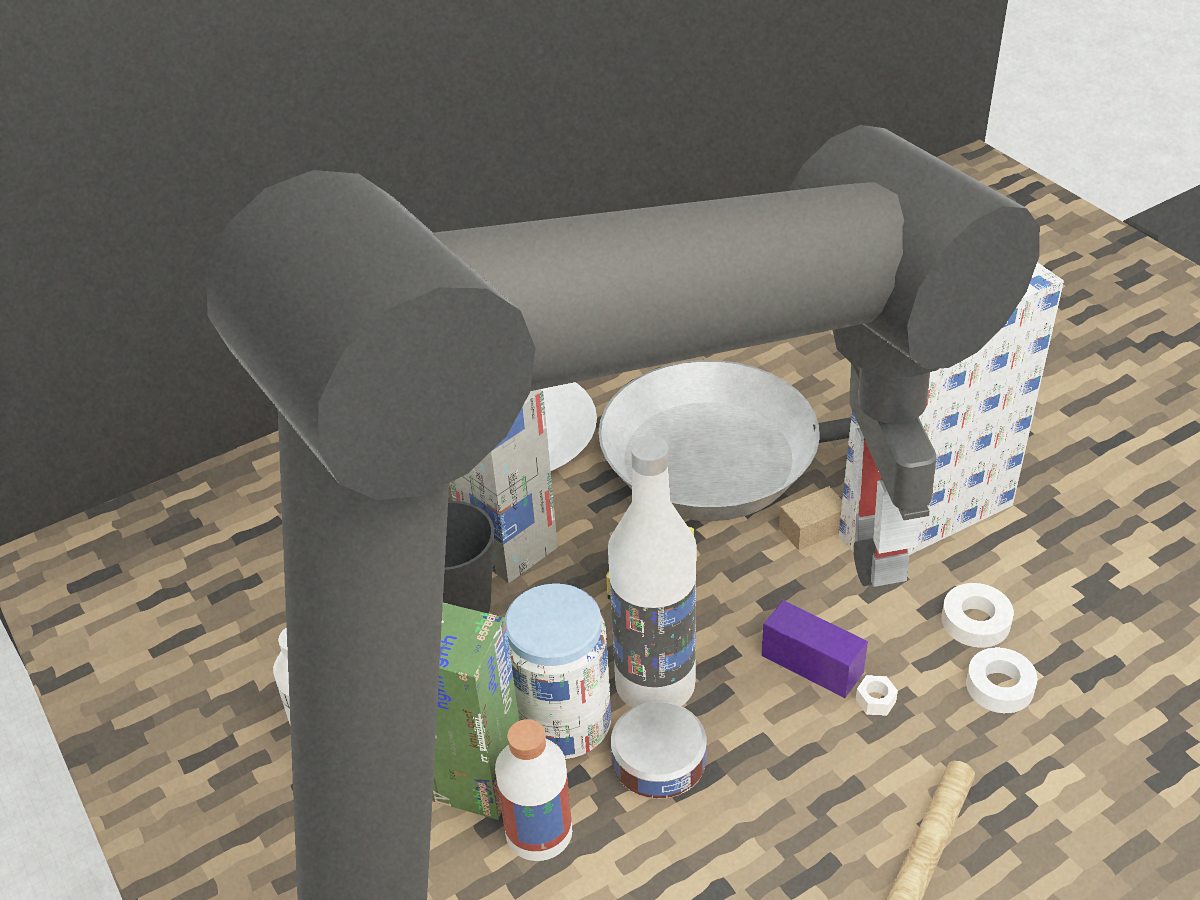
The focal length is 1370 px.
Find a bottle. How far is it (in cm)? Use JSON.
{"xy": [533, 793], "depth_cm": 110.5}
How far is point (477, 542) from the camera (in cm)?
136.2
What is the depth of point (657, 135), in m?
1.66
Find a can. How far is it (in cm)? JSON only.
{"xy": [658, 750], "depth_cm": 120.6}
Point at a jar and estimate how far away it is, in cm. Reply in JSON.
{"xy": [561, 665], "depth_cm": 115.7}
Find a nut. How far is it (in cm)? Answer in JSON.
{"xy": [878, 687], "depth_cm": 128.0}
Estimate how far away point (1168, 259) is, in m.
1.77
